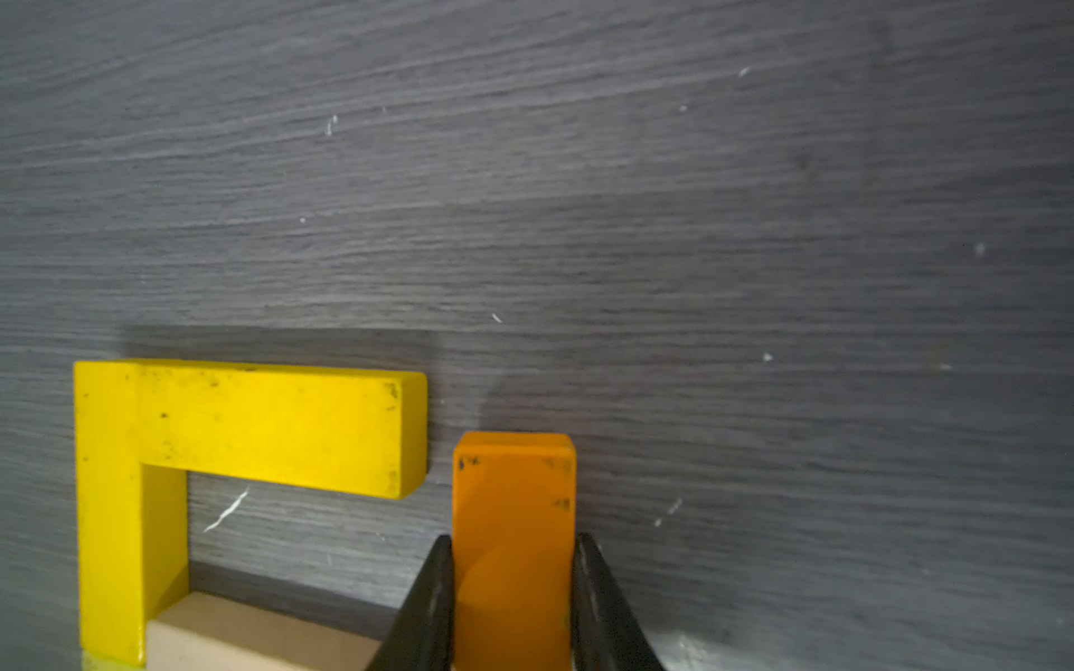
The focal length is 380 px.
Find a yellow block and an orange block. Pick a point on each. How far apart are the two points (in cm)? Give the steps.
Yellow block: at (307, 427), depth ≈ 10.0 cm
Orange block: at (516, 485), depth ≈ 8.1 cm
Offset across the image ≈ 5.6 cm
Depth offset = 10.0 − 8.1 = 1.9 cm
Total distance = √(offset across the image² + depth offset²) = √(5.6² + 1.9²) = 5.9 cm
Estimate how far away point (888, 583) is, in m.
0.081
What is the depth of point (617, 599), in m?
0.071
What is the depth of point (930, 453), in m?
0.079
